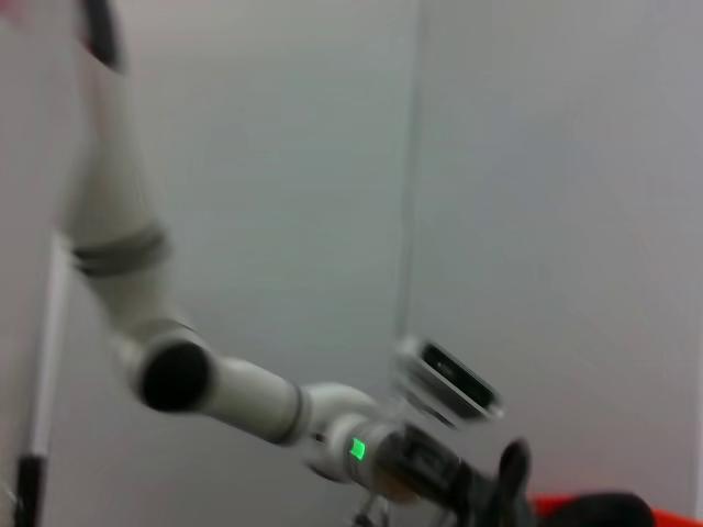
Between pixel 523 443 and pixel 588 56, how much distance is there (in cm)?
48.6

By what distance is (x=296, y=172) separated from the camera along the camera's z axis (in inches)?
30.94

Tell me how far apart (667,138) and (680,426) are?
0.363 m

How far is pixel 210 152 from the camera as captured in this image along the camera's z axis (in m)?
0.774

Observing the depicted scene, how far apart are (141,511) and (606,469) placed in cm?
54.6

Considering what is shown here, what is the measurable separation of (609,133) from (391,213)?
29.8 cm

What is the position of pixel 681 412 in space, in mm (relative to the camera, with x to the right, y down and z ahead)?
(404, 183, 841)

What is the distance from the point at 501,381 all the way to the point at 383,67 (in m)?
0.404

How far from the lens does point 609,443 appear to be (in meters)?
0.820

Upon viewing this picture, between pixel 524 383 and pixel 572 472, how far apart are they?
0.122 meters

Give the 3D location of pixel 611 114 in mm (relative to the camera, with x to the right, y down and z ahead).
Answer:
(318, -191, 846)

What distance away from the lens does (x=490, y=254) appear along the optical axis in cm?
80.9

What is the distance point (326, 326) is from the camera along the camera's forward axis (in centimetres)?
77.3

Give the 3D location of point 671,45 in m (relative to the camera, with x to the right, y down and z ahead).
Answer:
(0.401, -0.283, 0.861)

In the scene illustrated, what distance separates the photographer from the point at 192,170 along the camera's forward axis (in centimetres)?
76.9

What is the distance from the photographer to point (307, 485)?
0.759m

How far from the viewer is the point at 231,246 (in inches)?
30.26

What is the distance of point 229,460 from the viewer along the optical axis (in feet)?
2.457
